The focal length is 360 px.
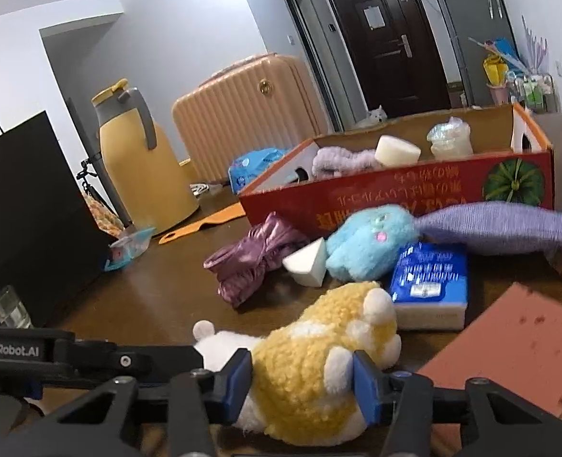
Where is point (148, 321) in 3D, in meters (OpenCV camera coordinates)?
(-0.150, 0.101, 0.372)

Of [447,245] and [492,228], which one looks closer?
[492,228]

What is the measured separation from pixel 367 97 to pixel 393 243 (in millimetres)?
4850

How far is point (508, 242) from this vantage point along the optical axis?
0.21 meters

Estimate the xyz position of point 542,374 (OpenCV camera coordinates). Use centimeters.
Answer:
(11.4, 6.0, 11.5)

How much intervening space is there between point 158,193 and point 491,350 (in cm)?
62.3

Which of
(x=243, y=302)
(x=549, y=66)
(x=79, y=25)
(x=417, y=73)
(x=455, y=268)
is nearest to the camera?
(x=455, y=268)

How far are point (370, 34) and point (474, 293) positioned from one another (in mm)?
4875

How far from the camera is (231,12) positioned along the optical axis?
2627 millimetres

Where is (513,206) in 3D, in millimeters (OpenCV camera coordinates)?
(174, -22, 228)

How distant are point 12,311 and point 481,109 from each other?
0.69m

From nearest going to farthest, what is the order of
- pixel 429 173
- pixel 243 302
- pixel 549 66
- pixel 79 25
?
pixel 429 173 < pixel 243 302 < pixel 549 66 < pixel 79 25

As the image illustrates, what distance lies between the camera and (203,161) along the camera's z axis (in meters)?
0.81

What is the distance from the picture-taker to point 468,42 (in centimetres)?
237.0

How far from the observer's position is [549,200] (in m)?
0.25

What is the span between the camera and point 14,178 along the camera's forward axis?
469 mm

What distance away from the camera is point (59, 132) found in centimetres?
249.3

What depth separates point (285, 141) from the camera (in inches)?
27.78

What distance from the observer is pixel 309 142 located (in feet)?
1.82

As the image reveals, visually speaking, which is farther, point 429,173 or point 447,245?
point 429,173

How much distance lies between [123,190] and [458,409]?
68.5cm

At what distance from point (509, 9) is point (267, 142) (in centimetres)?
264.6

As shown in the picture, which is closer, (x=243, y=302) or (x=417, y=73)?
(x=243, y=302)
